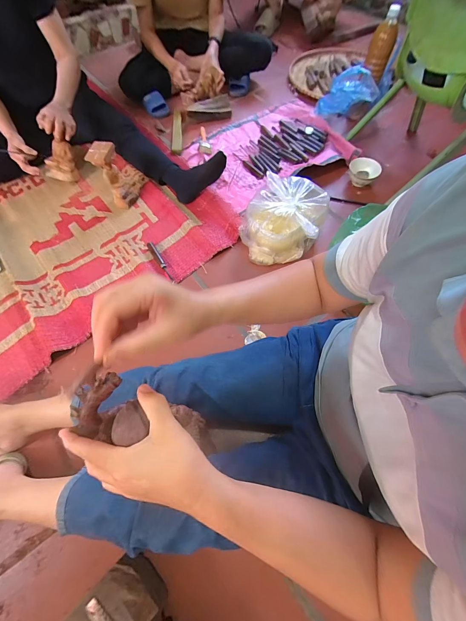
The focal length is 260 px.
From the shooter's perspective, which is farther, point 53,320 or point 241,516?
point 53,320

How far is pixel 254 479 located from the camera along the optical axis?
40.5cm

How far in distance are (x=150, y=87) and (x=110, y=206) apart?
25.88 inches

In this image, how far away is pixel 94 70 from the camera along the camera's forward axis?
1444 mm

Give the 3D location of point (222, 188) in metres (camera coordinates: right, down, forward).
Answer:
(-0.036, -0.439, 0.943)

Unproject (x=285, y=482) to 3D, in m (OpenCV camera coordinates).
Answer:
(0.079, 0.260, 0.398)

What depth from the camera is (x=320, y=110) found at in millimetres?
1042

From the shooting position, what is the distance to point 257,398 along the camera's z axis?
490 millimetres

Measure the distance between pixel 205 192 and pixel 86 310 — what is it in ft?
1.786

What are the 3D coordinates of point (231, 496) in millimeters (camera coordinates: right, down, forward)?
(-1, 170, 241)

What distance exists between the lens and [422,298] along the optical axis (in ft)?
0.774

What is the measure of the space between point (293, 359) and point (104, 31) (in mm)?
1924

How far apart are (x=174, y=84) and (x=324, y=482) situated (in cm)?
148.6

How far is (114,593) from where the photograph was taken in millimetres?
432

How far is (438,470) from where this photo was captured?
208mm

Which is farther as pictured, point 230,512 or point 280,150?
point 280,150

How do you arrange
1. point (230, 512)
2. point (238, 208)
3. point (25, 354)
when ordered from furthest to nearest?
point (238, 208)
point (25, 354)
point (230, 512)

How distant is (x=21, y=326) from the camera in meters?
0.742

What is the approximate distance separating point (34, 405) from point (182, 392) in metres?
0.350

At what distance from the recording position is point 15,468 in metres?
0.554

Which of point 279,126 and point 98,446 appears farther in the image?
point 279,126

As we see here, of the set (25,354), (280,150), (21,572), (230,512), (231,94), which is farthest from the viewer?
(231,94)

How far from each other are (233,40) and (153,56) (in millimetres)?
342
